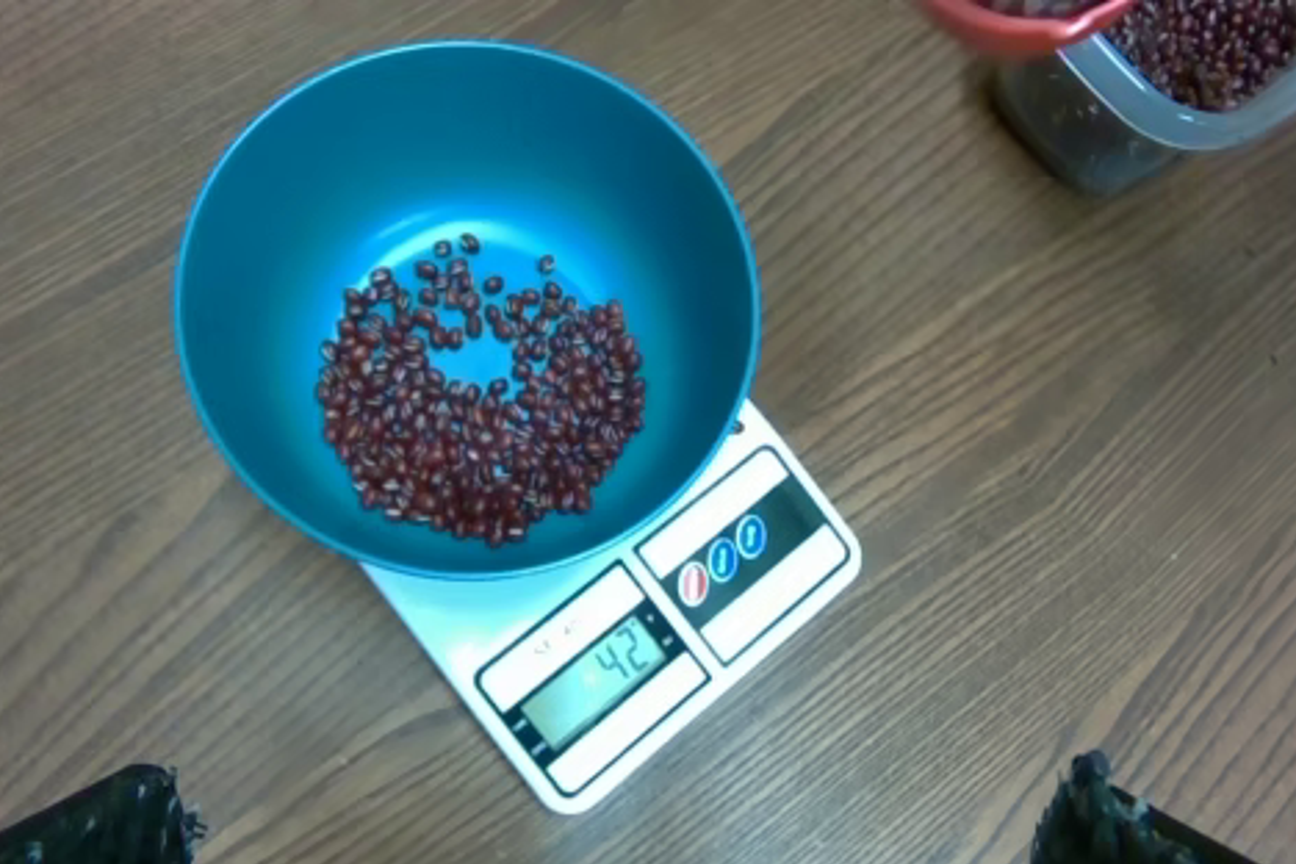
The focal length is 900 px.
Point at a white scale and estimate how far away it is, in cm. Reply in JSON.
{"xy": [596, 649], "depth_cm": 32.2}
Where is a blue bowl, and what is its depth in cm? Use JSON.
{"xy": [447, 139], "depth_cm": 30.5}
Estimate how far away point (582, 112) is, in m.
0.291
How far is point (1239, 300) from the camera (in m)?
0.414
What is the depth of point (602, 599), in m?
0.324
